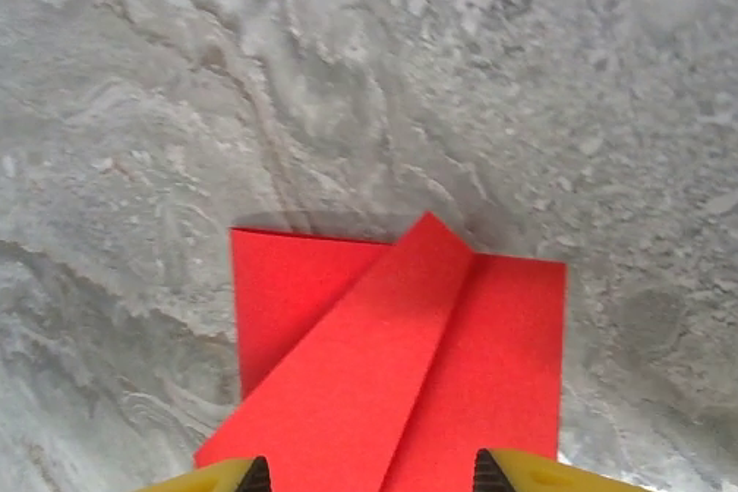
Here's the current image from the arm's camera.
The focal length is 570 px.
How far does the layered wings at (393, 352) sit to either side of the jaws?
Probably 0.6 cm to the right.
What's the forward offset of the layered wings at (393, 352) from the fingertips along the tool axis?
Approx. 4.0 cm.
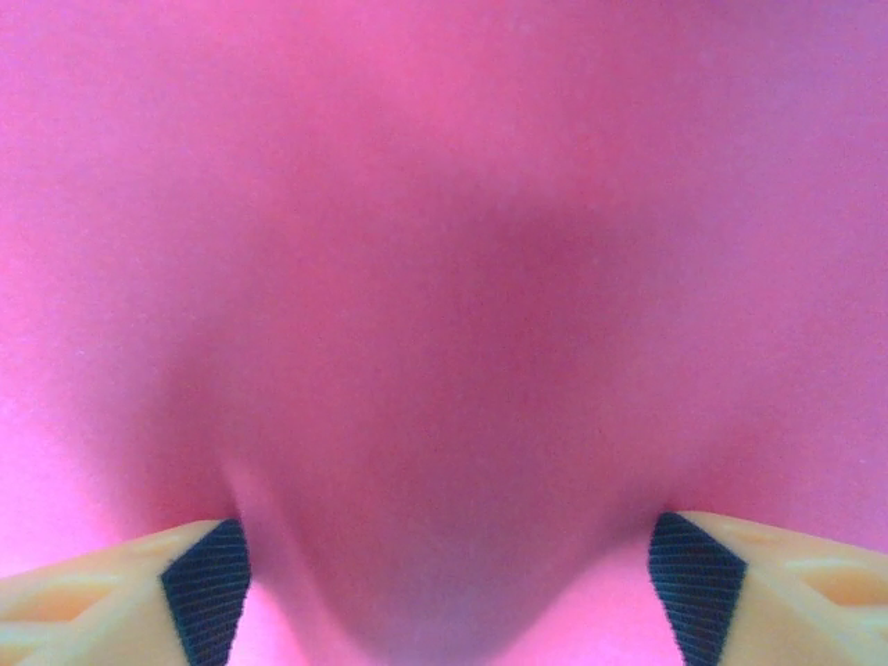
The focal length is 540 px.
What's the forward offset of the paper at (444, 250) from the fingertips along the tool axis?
Approx. 0.5 cm.
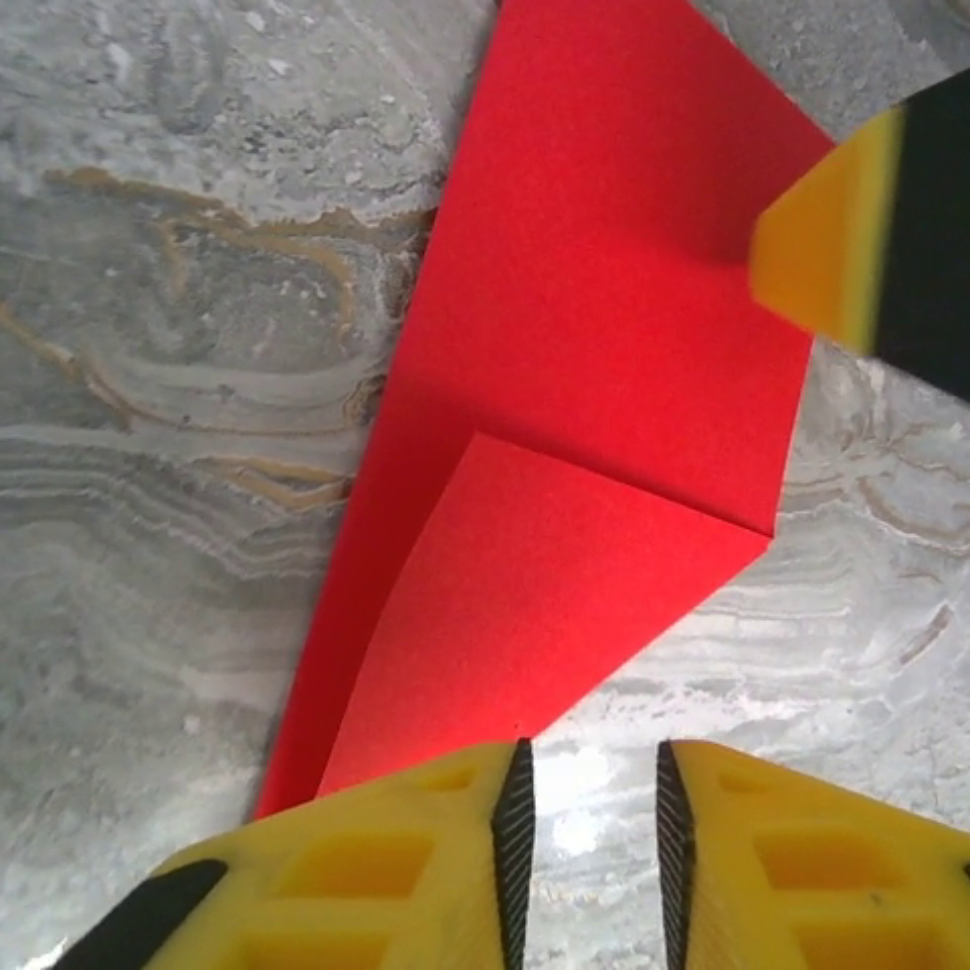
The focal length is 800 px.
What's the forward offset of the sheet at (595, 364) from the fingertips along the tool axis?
Approx. 8.0 cm.
